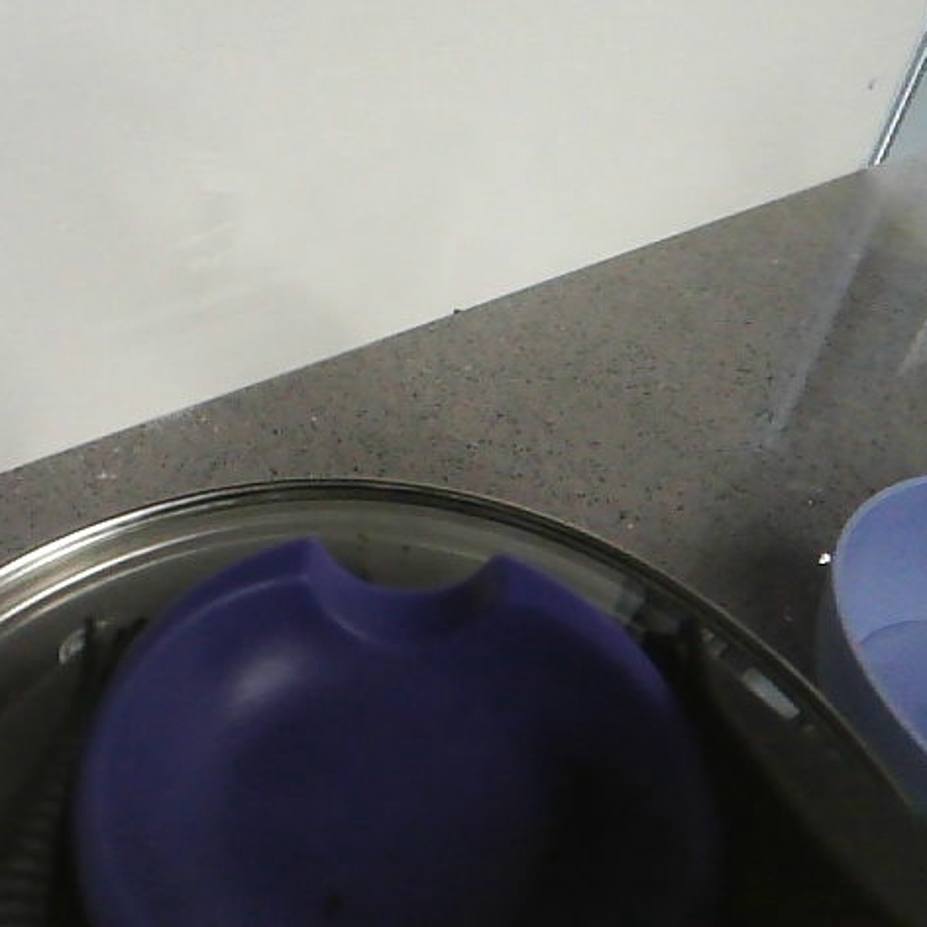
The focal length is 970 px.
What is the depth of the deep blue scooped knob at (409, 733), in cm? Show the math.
Actual size ≈ 5.5 cm
Endpoints: (93, 733), (686, 733)
Size in pixels = 686 − 93 = 593 px
Depth = focal length × actual size ÷ size in pixels = 970 × 5.5 ÷ 593 = 9.0 cm
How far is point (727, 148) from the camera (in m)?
0.576
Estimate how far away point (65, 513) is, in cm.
37.7
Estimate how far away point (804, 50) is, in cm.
56.3
